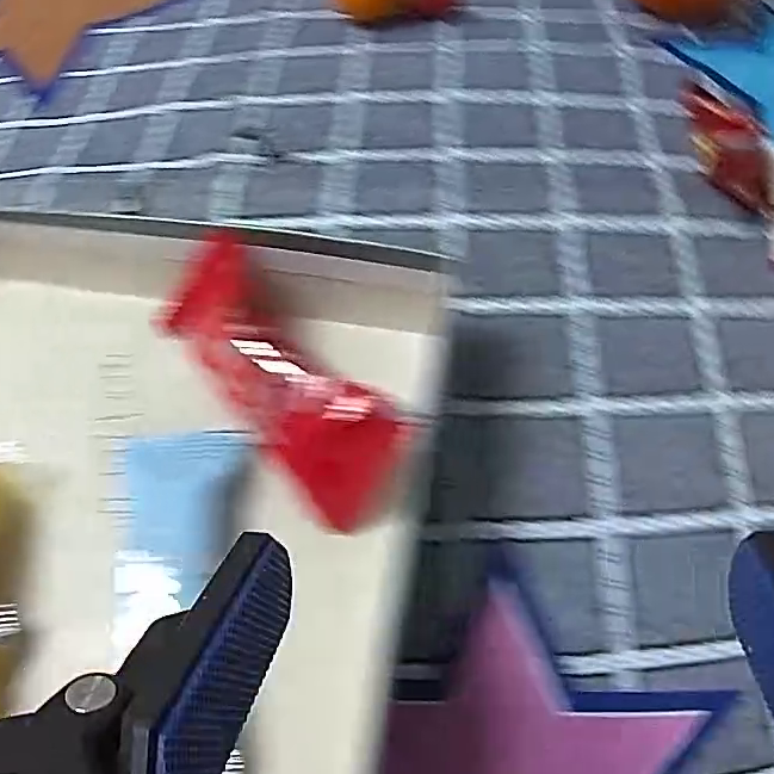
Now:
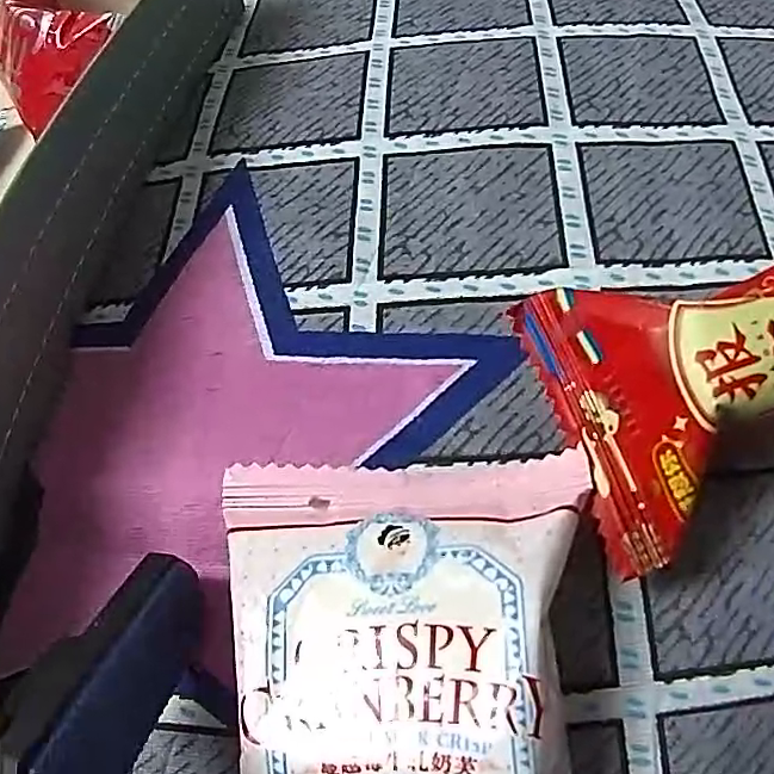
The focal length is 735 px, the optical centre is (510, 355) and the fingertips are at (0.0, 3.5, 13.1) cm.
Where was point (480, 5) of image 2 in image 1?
[663, 361]
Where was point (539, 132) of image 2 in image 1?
[732, 516]
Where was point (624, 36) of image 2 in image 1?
out of view
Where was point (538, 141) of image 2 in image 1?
[732, 525]
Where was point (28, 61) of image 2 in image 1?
[286, 418]
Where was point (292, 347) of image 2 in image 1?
[573, 705]
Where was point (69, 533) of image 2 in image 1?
out of view
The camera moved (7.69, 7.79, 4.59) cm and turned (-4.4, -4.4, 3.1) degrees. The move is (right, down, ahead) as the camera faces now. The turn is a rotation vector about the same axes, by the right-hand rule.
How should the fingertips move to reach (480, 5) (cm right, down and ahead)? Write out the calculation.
In image 1: (663, 361)
Lens distortion: too large to triangulate
Depth by eye ≈ 18.7 cm
Right of the camera ≈ -0.8 cm
Down from the camera ≈ -9.7 cm
Offset = (right, down, depth) - fingertips = (-0.8, -9.7, 18.7) - (0.0, 3.5, 13.1) = (-0.8, -13.2, 5.6) cm
Between the fingers? no
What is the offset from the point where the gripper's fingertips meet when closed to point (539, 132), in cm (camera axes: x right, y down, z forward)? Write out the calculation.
In image 1: (732, 516)
Lens distortion: small
Corrected for the turn = (732, 516) rotated by (4.4, 4.4, -3.1) degrees = (799, 447)
Disparity in y = 447 - 132 = 315 px
Pixels from centre = 447 - 355 = 92 px
Depth = (focal length * move down - pixels from centre * move ahead) / disparity = (735 * 7.79 - 92 * 4.59) / 315 = (5725.65 - 422.28) / 315 = 5303.37 / 315 = 16.8 cm
Right of the camera ≈ 0.7 cm
Down from the camera ≈ -5.3 cm
Offset = (right, down, depth) - fingertips = (0.7, -5.3, 16.8) - (0.0, 3.5, 13.1) = (0.7, -8.8, 3.7) cm
Between the fingers? no
